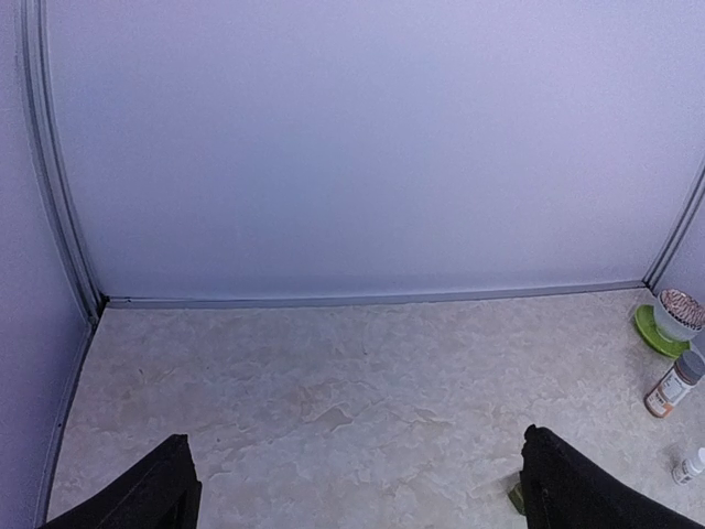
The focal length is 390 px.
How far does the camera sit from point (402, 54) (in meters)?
0.417

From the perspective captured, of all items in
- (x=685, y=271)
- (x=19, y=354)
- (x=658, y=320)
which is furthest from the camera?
(x=685, y=271)

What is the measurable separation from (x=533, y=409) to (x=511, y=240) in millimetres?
287

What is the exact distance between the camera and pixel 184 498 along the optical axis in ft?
0.278

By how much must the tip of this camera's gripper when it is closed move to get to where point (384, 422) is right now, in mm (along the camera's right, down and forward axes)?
(36, 136, 342)

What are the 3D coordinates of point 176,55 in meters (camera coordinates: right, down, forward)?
(-0.201, -0.238, 0.368)

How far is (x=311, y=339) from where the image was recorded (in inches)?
20.80

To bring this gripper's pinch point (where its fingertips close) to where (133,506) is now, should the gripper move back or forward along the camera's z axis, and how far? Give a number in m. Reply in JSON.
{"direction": "back", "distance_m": 0.033}

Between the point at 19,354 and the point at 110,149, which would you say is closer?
the point at 19,354

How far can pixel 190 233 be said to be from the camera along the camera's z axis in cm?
51.2

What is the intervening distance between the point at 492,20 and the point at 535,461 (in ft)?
1.625

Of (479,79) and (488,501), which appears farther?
(479,79)

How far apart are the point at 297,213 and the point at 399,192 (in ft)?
0.470

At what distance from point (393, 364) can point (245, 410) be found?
8.02 inches

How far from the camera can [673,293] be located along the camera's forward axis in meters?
0.609

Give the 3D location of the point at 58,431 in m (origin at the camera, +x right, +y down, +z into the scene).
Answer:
(-0.379, 0.214, 0.368)

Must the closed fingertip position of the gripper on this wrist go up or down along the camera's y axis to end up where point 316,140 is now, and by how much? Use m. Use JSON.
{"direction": "up", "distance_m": 0.206}

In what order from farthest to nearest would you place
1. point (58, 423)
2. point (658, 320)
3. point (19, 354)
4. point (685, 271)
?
point (685, 271) → point (658, 320) → point (58, 423) → point (19, 354)

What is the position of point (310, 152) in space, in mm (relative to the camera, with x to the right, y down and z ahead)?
(-55, -142, 477)

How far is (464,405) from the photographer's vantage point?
1.529 ft

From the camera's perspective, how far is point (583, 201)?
601mm

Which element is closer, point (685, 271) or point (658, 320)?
point (658, 320)

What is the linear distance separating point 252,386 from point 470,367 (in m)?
0.295

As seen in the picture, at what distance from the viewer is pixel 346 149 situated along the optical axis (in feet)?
1.584

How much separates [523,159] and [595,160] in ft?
0.510

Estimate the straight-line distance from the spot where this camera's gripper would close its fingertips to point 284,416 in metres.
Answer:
0.365

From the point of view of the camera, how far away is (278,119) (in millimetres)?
442
